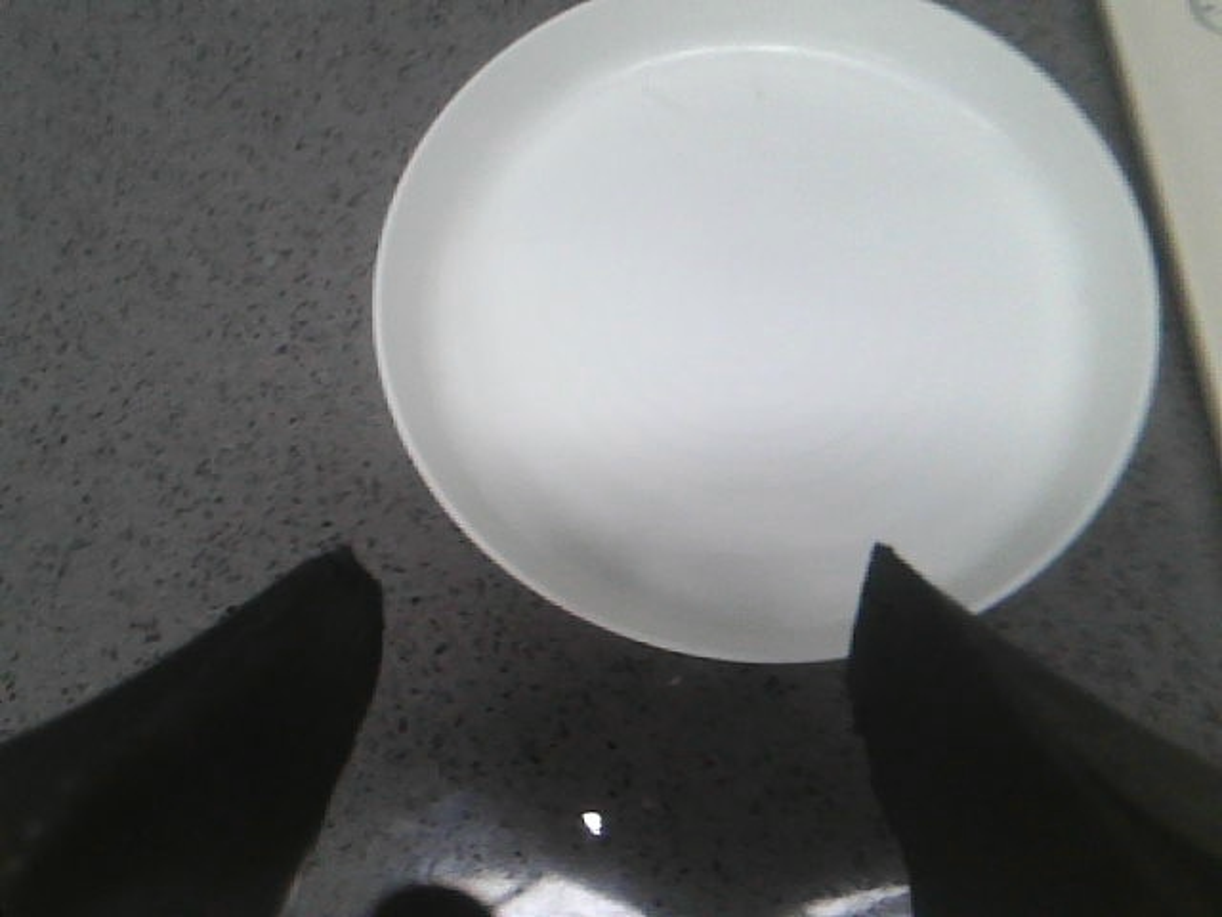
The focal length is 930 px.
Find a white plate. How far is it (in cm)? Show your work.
Position in the image: (764, 323)
Endpoints: (373, 332), (1158, 332)
Size in pixels = 1158 − 373 = 785 px
Real size ≈ 19.1 cm
Distance = focal length × real size ÷ size in pixels = 930 × 19.1 ÷ 785 = 22.6 cm
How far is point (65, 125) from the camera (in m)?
0.294
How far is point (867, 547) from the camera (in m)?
0.221
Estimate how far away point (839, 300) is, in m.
0.244
